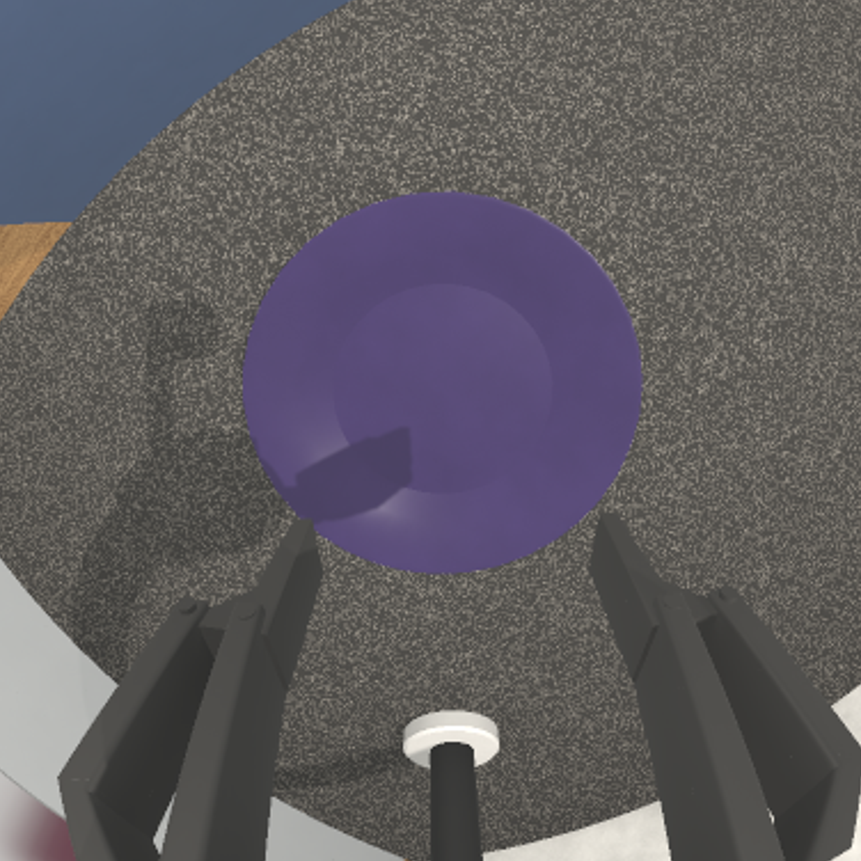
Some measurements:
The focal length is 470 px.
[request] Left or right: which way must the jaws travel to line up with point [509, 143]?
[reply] Right, I think.
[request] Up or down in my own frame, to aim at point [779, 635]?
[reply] Down, in the camera frame.
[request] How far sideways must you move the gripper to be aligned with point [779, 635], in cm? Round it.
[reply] Approximately 33 centimetres right.
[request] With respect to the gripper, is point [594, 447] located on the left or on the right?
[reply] Right, no doubt.
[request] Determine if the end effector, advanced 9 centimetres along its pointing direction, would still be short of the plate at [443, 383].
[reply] Yes
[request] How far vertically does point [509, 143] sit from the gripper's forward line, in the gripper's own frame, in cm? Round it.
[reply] A correction of 13 centimetres up.
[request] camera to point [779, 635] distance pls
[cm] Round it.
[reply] Approximately 36 centimetres.
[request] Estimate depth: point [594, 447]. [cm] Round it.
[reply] Depth: 25 centimetres.
